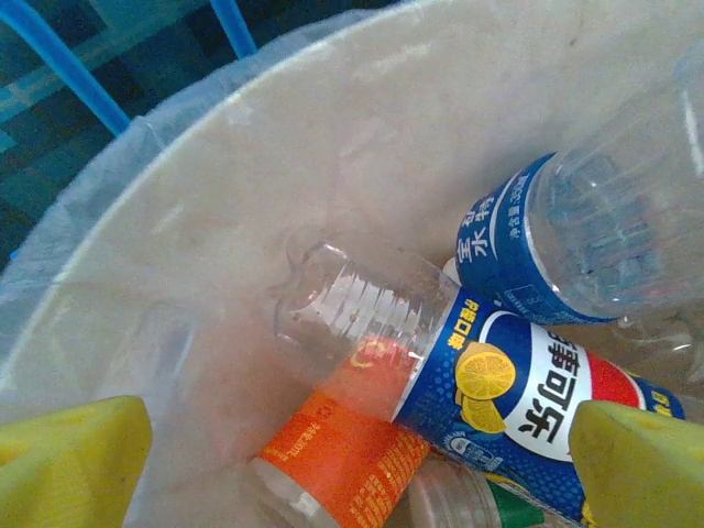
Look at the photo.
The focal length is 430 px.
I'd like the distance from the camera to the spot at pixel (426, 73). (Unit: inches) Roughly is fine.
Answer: Somewhere near 5 inches.
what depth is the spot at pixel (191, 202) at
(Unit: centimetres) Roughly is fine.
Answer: It's roughly 12 centimetres from the lens.
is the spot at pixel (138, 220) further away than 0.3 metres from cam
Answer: No.
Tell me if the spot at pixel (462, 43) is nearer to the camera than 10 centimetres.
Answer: No.
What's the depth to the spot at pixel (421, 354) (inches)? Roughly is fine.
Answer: Roughly 5 inches.
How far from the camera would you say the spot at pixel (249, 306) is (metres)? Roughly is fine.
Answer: Close to 0.16 metres.
